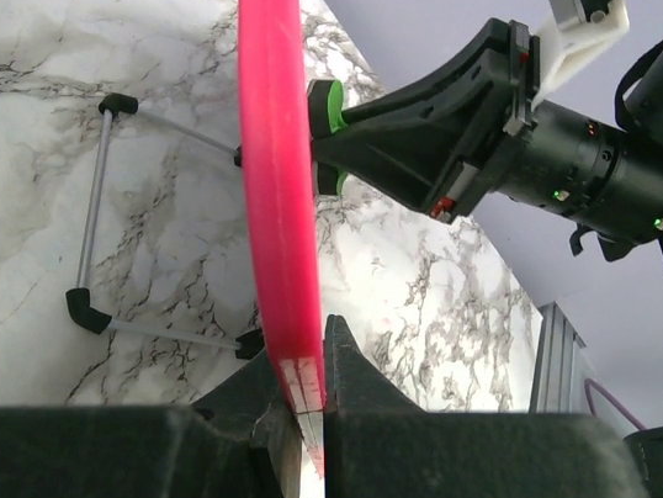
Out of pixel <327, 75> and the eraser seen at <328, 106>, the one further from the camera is pixel <327, 75>.
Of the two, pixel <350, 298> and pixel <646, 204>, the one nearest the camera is pixel <646, 204>.
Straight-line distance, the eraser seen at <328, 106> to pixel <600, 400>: 0.648 m.
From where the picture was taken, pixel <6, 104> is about 0.263 m away.
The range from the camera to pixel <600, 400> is 0.690 m.
